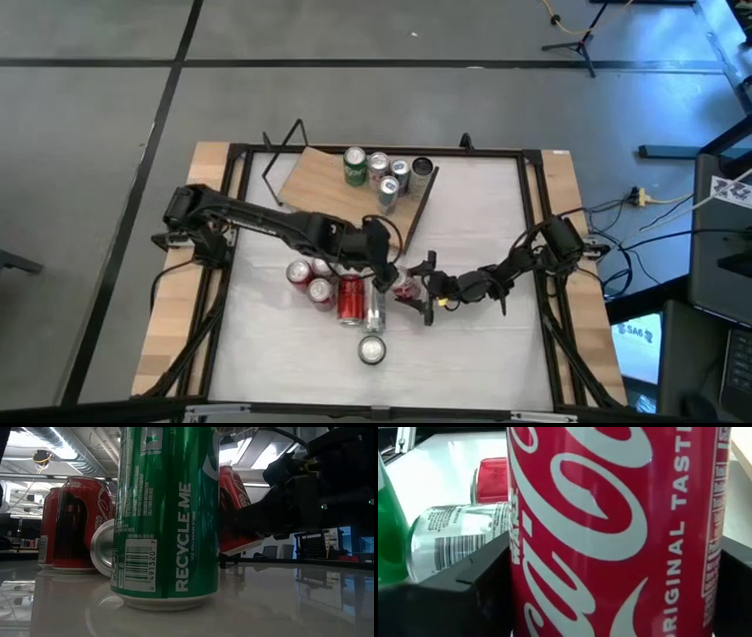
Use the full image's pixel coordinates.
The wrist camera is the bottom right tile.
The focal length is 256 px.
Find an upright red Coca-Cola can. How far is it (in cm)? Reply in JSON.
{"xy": [615, 496], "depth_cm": 5.5}
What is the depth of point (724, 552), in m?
0.077
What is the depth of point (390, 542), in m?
0.163
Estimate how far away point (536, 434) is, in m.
0.058
